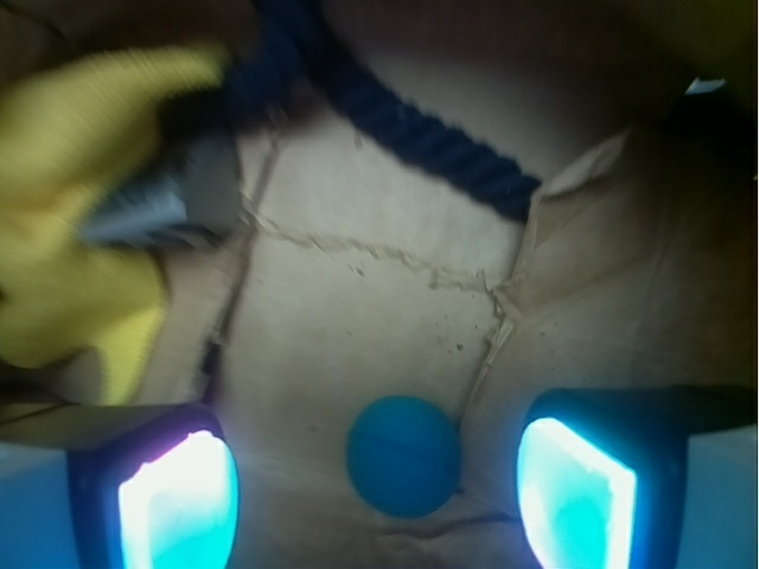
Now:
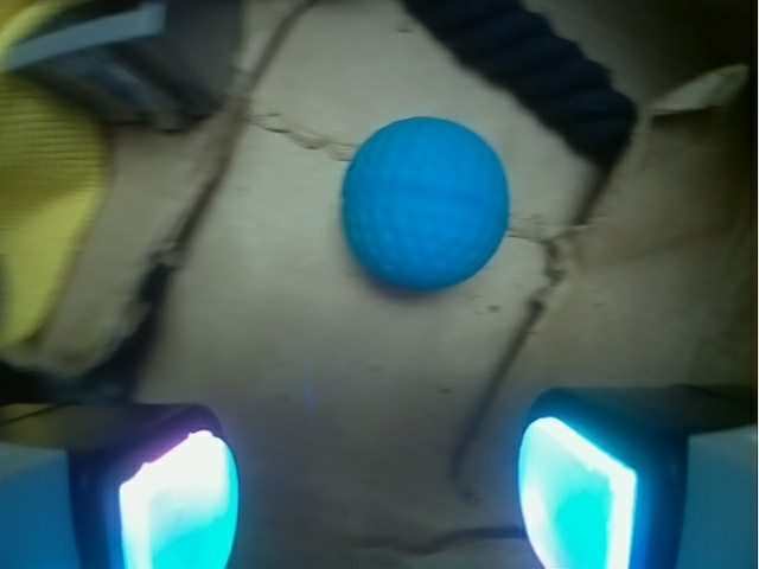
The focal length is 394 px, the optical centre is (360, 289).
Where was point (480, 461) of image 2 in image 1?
[463, 464]
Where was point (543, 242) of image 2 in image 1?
[489, 292]
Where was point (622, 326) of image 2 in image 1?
[562, 348]
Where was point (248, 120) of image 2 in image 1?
[258, 231]
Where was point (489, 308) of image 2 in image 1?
[457, 347]
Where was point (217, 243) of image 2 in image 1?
[249, 324]
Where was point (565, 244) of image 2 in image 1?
[500, 295]
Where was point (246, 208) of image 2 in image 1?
[265, 296]
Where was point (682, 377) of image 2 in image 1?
[622, 383]
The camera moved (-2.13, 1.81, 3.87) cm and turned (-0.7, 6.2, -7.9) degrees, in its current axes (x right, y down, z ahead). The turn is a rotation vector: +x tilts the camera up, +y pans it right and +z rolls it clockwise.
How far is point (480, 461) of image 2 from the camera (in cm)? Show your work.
In image 1: (463, 464)
Lens distortion: small
Corrected for the turn = (463, 464) rotated by (0.7, -6.2, 7.9) degrees = (394, 464)
Parallax in x = 394 - 480 = -86 px
Pixels from centre = 394 - 360 = 34 px
Depth = (focal length × move right - pixels from centre × move ahead) / parallax = (394 × (-2.13) - 34 × 3.87) / (-86) = (-839.22 - 131.58) / (-86) = -970.8 / (-86) = 11.3 cm
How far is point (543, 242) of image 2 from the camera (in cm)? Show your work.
In image 1: (489, 292)
Lens distortion: small
Corrected for the turn = (489, 292) rotated by (0.7, -6.2, 7.9) degrees = (442, 301)
Parallax in x = 442 - 543 = -101 px
Pixels from centre = 442 - 360 = 82 px
Depth = (focal length × move right - pixels from centre × move ahead) / parallax = (394 × (-2.13) - 82 × 3.87) / (-101) = (-839.22 - 317.34) / (-101) = -1156.56 / (-101) = 11.5 cm
